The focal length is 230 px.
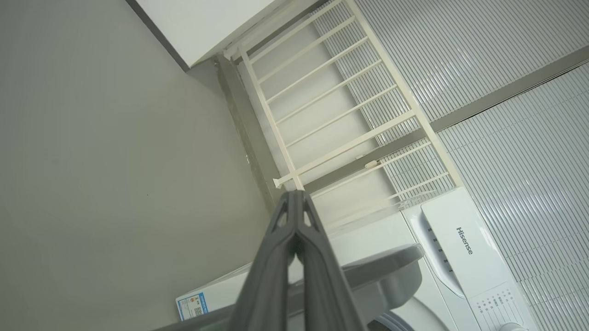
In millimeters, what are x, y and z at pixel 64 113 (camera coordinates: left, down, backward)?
(652, -136, -604)

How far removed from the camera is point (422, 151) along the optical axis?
112.5 cm

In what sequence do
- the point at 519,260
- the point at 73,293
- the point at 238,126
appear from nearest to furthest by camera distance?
the point at 73,293, the point at 519,260, the point at 238,126

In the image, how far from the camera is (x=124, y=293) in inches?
21.75

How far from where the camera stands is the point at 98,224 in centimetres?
56.6

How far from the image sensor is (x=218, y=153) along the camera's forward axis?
3.857ft

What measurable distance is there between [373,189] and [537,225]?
71.0 cm

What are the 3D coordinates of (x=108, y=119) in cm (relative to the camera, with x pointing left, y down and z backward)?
(61.0, -13.7, -71.5)

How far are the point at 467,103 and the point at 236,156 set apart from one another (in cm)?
125.2

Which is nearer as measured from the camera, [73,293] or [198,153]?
[73,293]

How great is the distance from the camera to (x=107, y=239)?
57.1 centimetres

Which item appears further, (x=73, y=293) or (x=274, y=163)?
(x=274, y=163)

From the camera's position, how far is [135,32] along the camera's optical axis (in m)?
1.00

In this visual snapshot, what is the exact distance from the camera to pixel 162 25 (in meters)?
1.06

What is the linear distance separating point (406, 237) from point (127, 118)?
3.054 feet

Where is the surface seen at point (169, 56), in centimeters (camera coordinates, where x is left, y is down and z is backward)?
(66.3, -55.2, -116.4)

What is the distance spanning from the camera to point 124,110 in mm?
780

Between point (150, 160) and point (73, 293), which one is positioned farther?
point (150, 160)

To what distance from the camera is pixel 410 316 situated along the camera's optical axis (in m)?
0.42

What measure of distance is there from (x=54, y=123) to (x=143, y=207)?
0.33 metres

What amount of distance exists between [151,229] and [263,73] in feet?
3.70

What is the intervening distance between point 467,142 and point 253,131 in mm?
1159

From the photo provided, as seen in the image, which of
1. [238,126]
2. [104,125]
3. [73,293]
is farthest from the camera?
[238,126]
